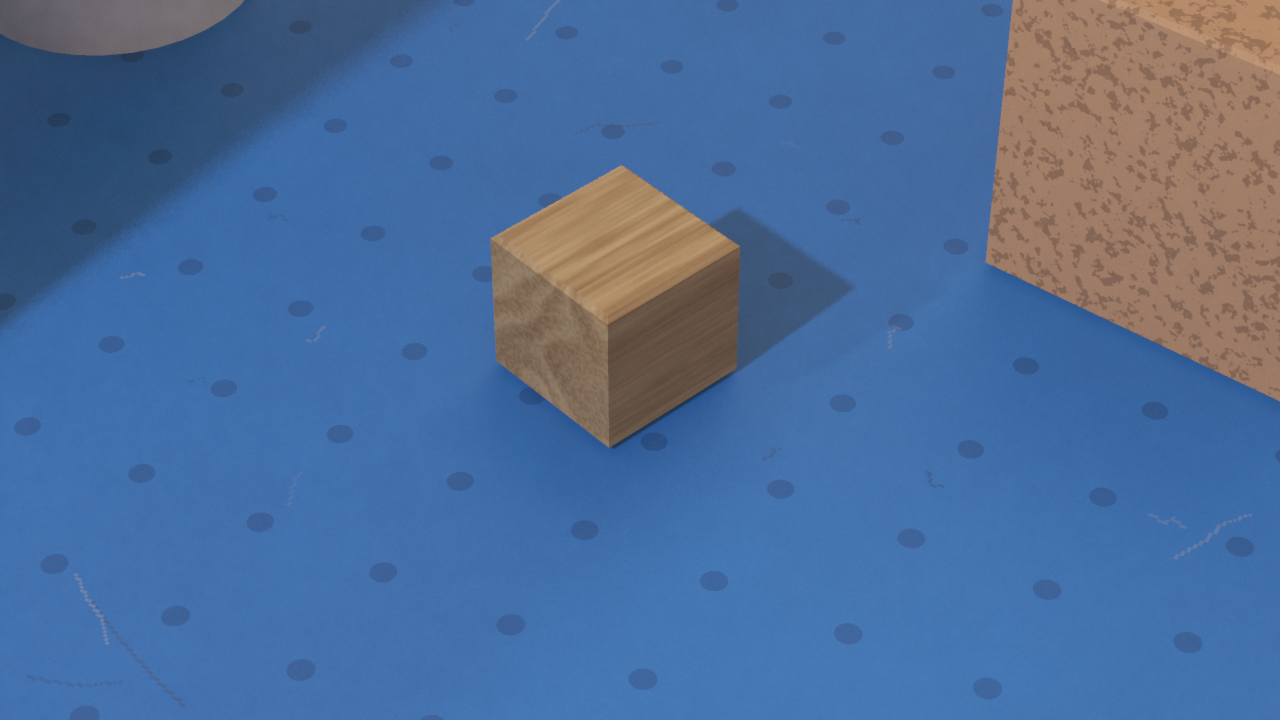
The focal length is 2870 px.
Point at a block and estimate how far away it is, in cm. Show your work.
Location: (615, 304)
Endpoints: (555, 202), (679, 402)
Size in pixels = sqrt((679 - 555)^2 + (402 - 202)^2) = 235 px
Actual size ≈ 3.5 cm
Depth = focal length * actual size / size in pixels = 2870 * 3.5 / 235 = 42.7 cm
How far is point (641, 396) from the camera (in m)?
0.418
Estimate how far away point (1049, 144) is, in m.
0.427
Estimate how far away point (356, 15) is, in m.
0.501
